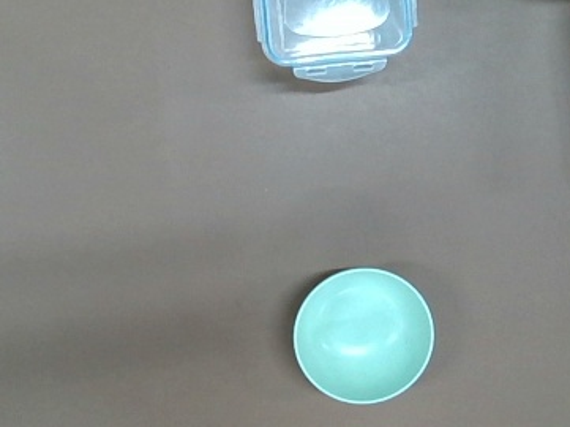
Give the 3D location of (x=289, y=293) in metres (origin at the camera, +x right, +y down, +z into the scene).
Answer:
(0.005, 0.083, 0.637)

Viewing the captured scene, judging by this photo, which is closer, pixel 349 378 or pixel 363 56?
pixel 363 56

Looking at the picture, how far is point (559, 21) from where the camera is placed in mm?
613

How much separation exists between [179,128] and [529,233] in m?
0.374

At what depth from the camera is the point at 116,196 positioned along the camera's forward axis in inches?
24.53

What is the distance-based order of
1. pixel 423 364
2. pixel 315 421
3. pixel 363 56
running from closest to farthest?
pixel 363 56
pixel 423 364
pixel 315 421

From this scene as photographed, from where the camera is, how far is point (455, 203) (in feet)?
2.067

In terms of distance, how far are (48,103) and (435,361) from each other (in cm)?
48.1

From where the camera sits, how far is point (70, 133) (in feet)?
2.021

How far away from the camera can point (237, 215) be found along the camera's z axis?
627 millimetres

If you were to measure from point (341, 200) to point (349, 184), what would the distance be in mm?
18

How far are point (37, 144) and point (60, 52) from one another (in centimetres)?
9.5

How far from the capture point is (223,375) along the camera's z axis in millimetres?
645

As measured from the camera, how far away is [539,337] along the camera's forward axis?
25.40 inches

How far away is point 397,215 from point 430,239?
1.68 inches

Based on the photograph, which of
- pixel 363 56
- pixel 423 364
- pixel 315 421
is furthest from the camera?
pixel 315 421

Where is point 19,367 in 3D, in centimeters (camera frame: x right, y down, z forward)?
(-28.3, 16.5, 63.9)

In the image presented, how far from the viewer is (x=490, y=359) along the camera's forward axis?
0.647 meters

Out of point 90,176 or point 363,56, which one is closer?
point 363,56

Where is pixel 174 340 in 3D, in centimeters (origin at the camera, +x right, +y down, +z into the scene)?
(-11.7, 13.4, 64.0)

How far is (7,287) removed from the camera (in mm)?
630

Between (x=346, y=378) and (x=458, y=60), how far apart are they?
1.114 ft

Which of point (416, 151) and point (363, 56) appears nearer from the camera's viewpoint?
point (363, 56)
